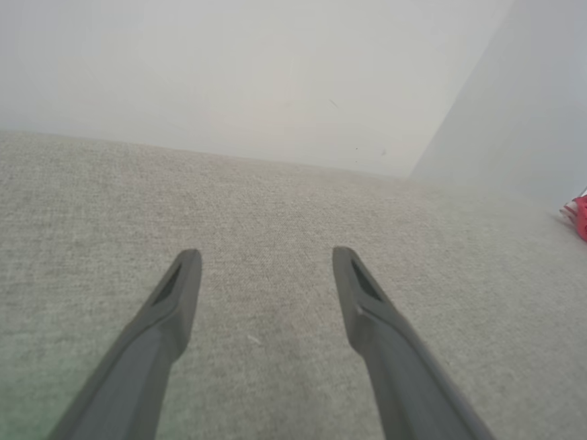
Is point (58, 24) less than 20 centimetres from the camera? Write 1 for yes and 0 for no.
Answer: 0
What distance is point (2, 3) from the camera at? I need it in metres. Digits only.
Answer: 0.257
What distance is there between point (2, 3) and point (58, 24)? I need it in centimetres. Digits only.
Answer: 4.6
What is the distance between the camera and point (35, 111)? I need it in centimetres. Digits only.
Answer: 32.5
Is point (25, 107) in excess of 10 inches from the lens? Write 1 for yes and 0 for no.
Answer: 1
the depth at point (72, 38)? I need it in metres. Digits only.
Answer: 0.302
